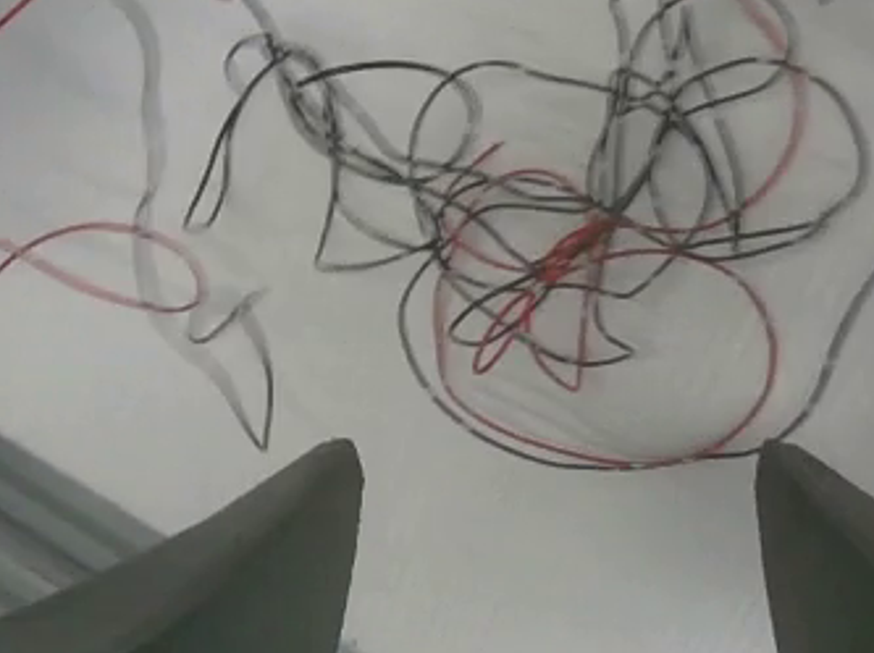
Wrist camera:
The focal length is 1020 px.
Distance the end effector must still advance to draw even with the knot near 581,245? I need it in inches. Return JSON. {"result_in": 5.7}
